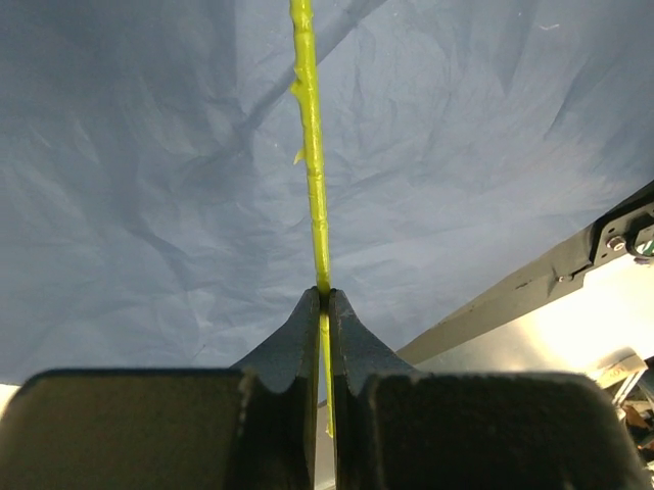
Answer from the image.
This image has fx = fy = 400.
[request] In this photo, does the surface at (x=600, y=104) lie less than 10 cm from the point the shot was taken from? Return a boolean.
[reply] false
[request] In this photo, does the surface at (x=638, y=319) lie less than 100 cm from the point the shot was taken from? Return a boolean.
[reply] true
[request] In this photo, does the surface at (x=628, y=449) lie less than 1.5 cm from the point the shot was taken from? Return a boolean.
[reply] false
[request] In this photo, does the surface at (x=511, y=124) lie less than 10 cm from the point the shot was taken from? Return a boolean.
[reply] false
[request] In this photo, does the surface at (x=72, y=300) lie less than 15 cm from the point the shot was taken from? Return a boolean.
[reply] false
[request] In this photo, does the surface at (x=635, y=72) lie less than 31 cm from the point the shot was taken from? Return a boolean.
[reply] true
